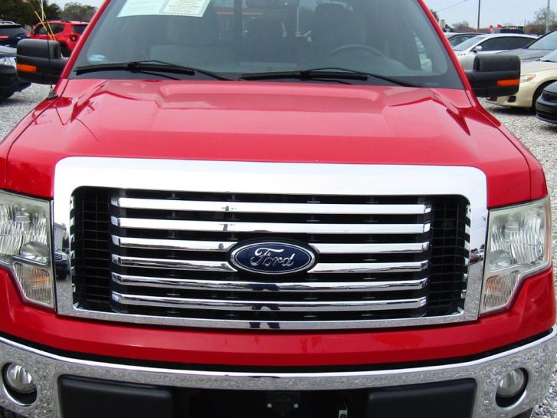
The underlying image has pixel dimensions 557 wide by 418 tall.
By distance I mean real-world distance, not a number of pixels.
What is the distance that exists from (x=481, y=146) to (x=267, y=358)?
39.0 inches

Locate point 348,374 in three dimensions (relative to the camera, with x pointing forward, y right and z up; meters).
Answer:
(2.09, 0.21, -0.49)

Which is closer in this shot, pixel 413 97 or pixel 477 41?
pixel 413 97

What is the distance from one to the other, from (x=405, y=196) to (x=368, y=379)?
0.55 meters

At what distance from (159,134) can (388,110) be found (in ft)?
2.85

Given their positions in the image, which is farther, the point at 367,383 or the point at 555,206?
the point at 555,206

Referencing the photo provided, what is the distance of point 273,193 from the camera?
6.63ft

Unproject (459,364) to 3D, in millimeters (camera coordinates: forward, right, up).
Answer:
(2143, 549, -471)

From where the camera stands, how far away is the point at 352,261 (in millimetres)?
2095

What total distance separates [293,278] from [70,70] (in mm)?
1767

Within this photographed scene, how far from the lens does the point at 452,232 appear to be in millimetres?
2159

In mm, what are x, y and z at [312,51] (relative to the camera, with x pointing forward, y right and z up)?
(3246, 160, 722)

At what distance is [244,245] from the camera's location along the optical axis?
205cm

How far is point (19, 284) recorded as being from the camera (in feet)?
7.30

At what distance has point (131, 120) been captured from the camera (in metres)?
2.35

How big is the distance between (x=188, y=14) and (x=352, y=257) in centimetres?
182

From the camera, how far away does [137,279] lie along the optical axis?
83.5 inches

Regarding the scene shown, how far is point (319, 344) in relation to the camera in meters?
2.09

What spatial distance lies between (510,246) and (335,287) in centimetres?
60

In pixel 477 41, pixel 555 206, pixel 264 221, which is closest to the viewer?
pixel 264 221

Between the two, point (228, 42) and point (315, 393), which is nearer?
point (315, 393)

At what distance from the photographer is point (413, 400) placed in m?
2.11

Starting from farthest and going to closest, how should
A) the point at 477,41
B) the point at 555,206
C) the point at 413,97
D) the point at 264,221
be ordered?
the point at 477,41 > the point at 555,206 > the point at 413,97 > the point at 264,221
